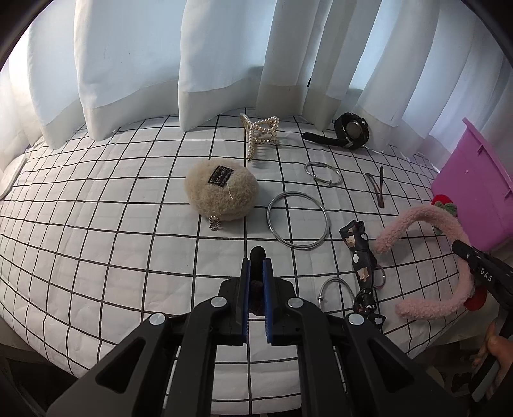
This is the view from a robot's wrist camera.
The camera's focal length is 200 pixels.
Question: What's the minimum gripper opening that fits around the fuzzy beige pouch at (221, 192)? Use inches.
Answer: 2.7in.

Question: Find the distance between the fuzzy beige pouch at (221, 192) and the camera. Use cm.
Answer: 17.1cm.

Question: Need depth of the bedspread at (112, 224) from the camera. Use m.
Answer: 0.176m.

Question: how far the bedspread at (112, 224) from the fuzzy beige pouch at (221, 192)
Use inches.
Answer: 5.2in.

